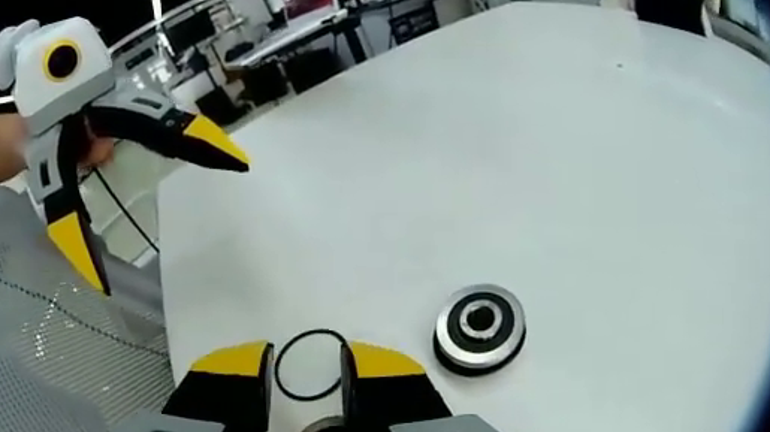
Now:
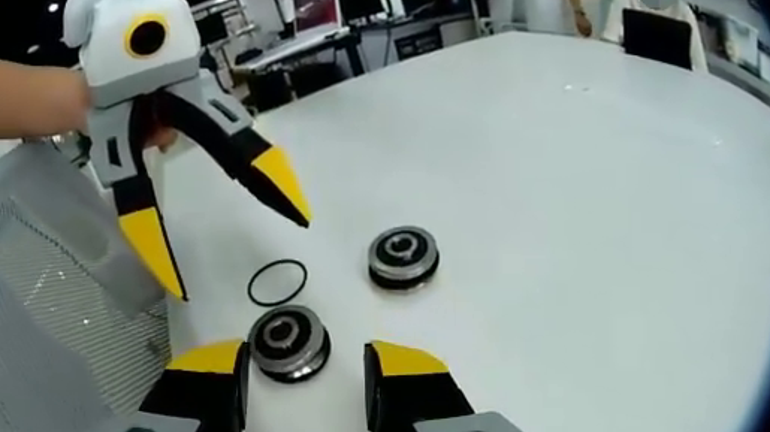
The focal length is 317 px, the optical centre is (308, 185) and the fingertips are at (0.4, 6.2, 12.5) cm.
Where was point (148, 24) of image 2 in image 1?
[60, 49]
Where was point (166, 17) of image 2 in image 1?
[75, 39]
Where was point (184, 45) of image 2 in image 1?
[96, 62]
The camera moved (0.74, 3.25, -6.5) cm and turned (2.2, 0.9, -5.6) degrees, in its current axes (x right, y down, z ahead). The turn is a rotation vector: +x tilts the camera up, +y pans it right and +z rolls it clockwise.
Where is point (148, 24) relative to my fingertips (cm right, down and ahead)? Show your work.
Same point in image 1: (60, 49)
Lens distortion: too large to triangulate
Depth by eye ≈ 14.8 cm
Right of the camera ≈ -9.1 cm
Down from the camera ≈ -9.2 cm
Offset = (right, down, depth) − fingertips = (-9.1, -9.2, 14.8) − (0.4, 6.2, 12.5) = (-9.5, -15.4, 2.3) cm
Would the fingertips close on that exact spot? no
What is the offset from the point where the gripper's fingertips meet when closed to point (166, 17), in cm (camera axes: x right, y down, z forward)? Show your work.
Same point in image 1: (75, 39)
Lens distortion: too large to triangulate
Depth by eye ≈ 15.2 cm
Right of the camera ≈ -8.2 cm
Down from the camera ≈ -9.8 cm
Offset = (right, down, depth) − fingertips = (-8.2, -9.8, 15.2) − (0.4, 6.2, 12.5) = (-8.6, -16.0, 2.7) cm
Would the fingertips close on that exact spot? no
